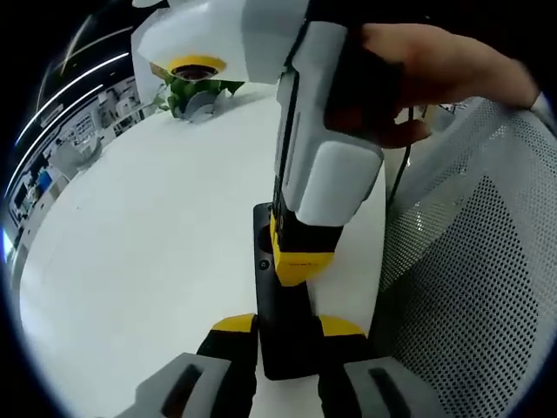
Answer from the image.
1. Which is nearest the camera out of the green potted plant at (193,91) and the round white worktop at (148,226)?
The round white worktop.
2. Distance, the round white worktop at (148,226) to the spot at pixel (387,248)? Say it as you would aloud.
Twenty-seven centimetres.
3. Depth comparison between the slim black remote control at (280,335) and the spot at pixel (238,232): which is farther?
The spot at pixel (238,232).
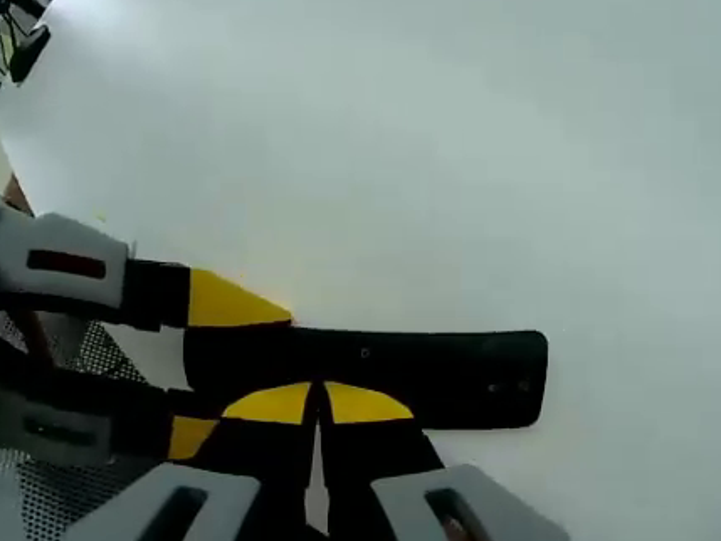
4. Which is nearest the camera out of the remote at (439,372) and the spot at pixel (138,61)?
The remote at (439,372).
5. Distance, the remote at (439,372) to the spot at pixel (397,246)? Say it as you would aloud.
Five centimetres.
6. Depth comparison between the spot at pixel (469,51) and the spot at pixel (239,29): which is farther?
The spot at pixel (239,29).
